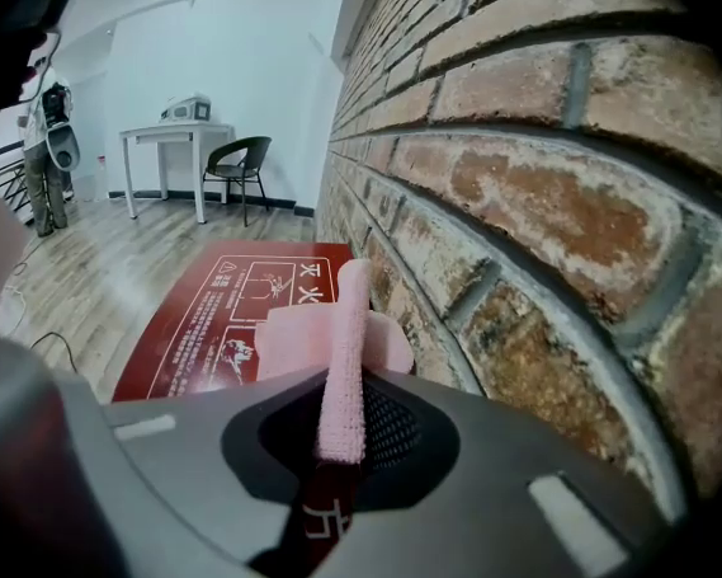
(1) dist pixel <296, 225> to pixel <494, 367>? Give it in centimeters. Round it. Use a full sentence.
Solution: As the crow flies, pixel <296, 225> to pixel <494, 367> is 170 cm.
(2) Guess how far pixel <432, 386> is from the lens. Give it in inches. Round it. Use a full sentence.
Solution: The camera sees pixel <432, 386> at a depth of 3 in.
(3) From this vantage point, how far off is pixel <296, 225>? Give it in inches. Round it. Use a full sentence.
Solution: In camera coordinates, pixel <296, 225> has a depth of 61 in.
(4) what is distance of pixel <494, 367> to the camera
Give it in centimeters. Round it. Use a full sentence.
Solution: The distance between the lens and pixel <494, 367> is 8 cm.
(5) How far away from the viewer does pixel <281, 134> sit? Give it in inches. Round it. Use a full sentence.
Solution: Measured from the camera, pixel <281, 134> is 51 in away.
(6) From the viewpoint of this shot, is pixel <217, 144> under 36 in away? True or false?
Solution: false
